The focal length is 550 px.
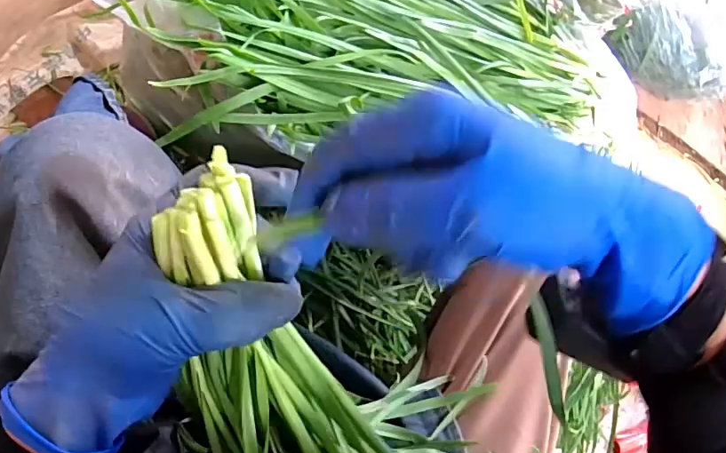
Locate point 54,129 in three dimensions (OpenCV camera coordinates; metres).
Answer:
(-0.199, -0.071, 0.317)

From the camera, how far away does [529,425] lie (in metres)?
0.41

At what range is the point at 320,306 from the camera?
0.66 metres

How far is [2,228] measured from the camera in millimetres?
303

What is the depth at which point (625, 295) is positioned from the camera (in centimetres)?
18.7

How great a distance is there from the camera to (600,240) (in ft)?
0.58

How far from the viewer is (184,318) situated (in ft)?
0.67

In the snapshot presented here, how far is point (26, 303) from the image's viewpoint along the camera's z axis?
0.906 feet

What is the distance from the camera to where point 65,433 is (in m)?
0.20

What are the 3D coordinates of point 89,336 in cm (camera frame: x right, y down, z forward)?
(-11.0, 4.4, 19.9)

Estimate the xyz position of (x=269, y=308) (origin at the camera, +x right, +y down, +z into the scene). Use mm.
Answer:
(-38, 34, 220)

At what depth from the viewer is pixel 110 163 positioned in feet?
1.04

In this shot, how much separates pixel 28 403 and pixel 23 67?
2.556 feet
